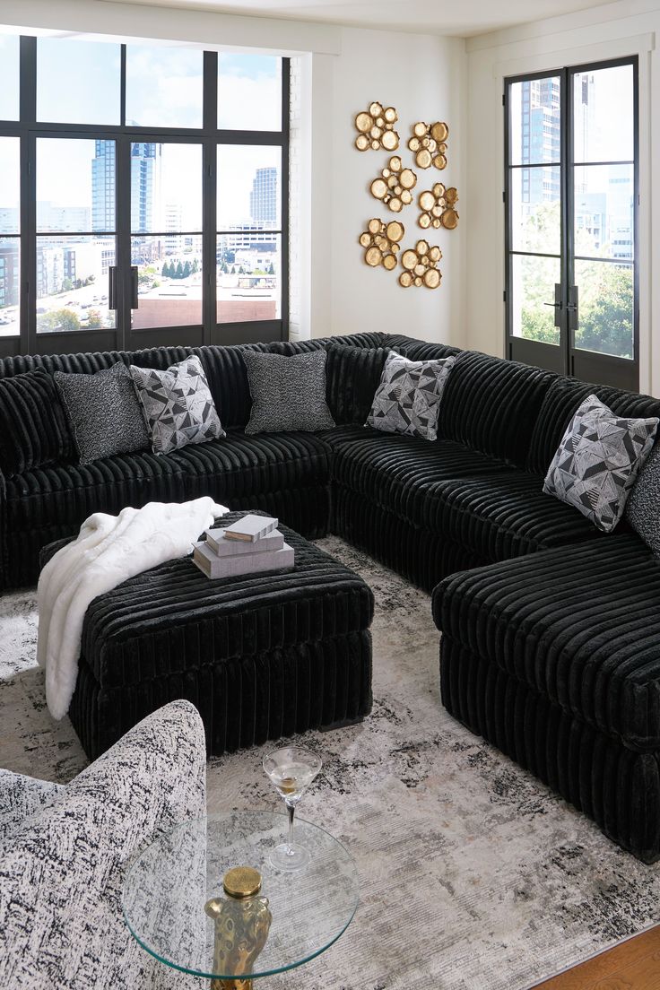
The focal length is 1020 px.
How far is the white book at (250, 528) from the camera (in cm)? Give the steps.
Edge pixels: (223, 535), (277, 520)
Real size ≈ 17.4 cm
Size in the image = sqrt((277 - 223)^2 + (535 - 520)^2) = 56 px
Depth = focal length * real size / size in the image = 1020 * 17.4 / 56 = 316.9 cm
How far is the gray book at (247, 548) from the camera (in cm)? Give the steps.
Edge pixels: (204, 542), (284, 542)
Real size ≈ 25.0 cm
Size in the image = 284 - 204 = 80 px
Depth = focal length * real size / size in the image = 1020 * 25.0 / 80 = 318.8 cm
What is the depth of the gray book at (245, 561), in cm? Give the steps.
Edge pixels: (193, 561), (294, 562)
Real size ≈ 31.6 cm
Size in the image = sqrt((294 - 193)^2 + (562 - 561)^2) = 101 px
Depth = focal length * real size / size in the image = 1020 * 31.6 / 101 = 319.1 cm
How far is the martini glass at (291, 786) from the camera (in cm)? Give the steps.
Edge pixels: (290, 745), (290, 870)
Real size ≈ 24.1 cm
Size in the image = 870 - 745 = 125 px
Depth = focal length * real size / size in the image = 1020 * 24.1 / 125 = 196.7 cm
